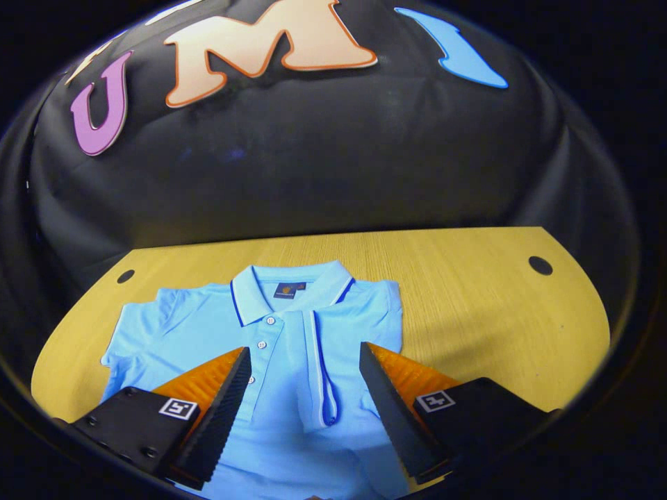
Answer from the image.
For this image, is the camera closer to the point at (193, 321) or not, when compared with the point at (347, 141)? (yes/no)
yes
quick q: the light blue polo shirt at (275, 340) under 8.8 cm from the cam? (yes/no)
no
What's the camera depth reading for the wooden table at (470, 312) in cm? Leave out the unit.
23
Quick sanity check: the point at (445, 174) more than 20 cm out from the camera? (yes/no)
yes
Depth of the point at (238, 236) from the viewer in cm? Leave out the unit.
41
Estimate the camera's range to the point at (251, 337). In cm, please. Leave out the unit.
22
What's the depth to the point at (243, 323) in cm? Leave out the unit.
24
the depth at the point at (286, 342) in cm? Leave out the unit.
21
